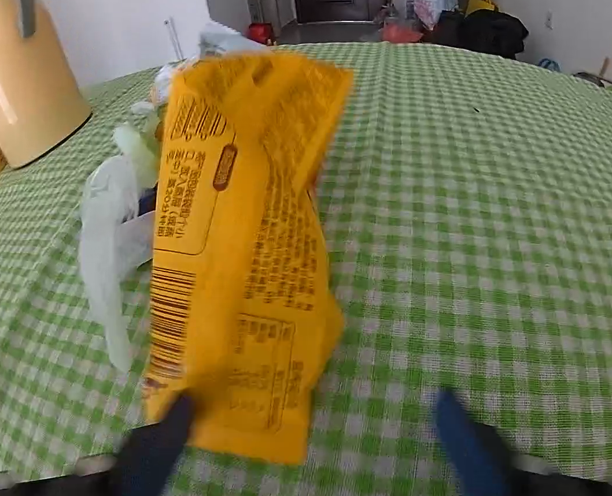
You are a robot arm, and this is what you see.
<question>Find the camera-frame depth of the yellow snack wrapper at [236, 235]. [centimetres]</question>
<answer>Its depth is about 11.6 centimetres.</answer>
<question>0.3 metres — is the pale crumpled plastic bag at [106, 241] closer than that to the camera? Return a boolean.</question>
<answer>True</answer>
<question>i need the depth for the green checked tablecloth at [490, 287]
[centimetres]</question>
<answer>I'd estimate 15.0 centimetres.</answer>
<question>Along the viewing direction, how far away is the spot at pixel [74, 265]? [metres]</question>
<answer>It's 0.195 metres away.</answer>
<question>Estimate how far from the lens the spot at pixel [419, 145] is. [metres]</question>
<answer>The camera is 0.237 metres from the spot at pixel [419, 145].</answer>
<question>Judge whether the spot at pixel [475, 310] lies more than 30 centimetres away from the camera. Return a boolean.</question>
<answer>False</answer>
